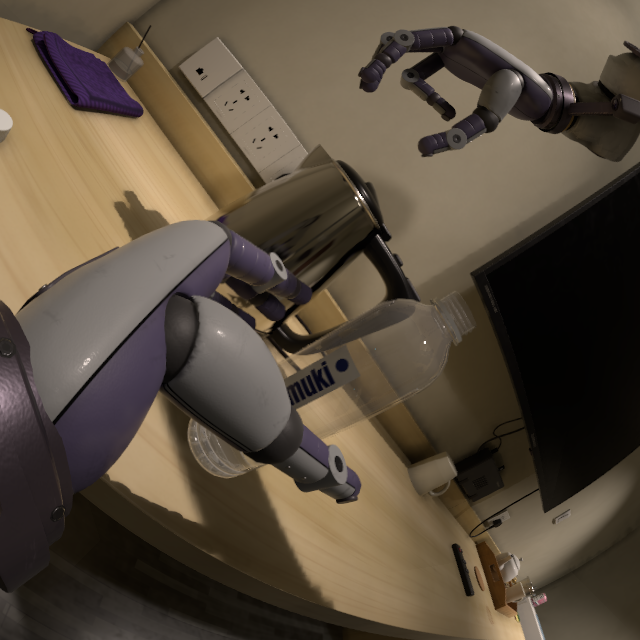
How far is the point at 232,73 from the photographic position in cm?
41.8

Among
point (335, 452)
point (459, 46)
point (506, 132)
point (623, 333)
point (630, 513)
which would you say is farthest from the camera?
point (630, 513)

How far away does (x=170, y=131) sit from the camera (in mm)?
450

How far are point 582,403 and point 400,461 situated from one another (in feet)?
1.539

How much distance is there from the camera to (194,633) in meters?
0.592

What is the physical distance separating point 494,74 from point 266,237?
253 mm

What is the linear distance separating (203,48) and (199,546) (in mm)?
659

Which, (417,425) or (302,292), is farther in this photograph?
(417,425)

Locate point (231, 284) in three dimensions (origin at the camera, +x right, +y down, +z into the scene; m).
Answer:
(-0.055, -0.022, 0.196)

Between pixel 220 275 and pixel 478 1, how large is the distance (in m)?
0.710

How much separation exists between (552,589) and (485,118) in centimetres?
343.0

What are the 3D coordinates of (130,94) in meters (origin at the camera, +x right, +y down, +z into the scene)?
(-0.322, -0.384, 0.393)

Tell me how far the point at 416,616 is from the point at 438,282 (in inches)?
22.32

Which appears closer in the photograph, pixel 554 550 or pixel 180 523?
pixel 180 523

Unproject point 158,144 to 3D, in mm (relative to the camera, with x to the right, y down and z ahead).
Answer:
(-250, -272, 410)

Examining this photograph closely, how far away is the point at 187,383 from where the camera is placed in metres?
0.077

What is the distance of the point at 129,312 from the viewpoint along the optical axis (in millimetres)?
61

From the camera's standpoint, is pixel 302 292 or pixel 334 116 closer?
pixel 302 292

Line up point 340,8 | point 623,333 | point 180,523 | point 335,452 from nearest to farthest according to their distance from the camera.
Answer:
point 335,452 < point 180,523 < point 340,8 < point 623,333

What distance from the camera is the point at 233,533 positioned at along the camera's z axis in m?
0.186

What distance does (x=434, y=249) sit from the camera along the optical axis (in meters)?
0.559

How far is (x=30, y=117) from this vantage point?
0.170 m

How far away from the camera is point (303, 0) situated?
368 mm
